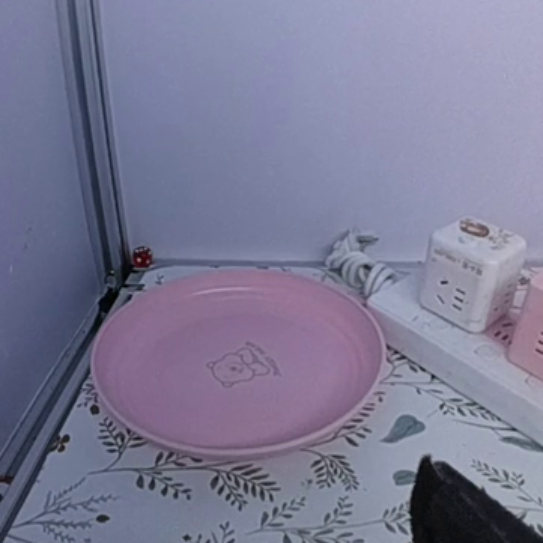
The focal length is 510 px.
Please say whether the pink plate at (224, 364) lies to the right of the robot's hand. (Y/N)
Y

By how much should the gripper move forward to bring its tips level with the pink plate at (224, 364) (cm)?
21.9 cm

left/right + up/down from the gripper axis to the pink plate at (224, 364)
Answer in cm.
right: 1.8 cm, down: 14.7 cm

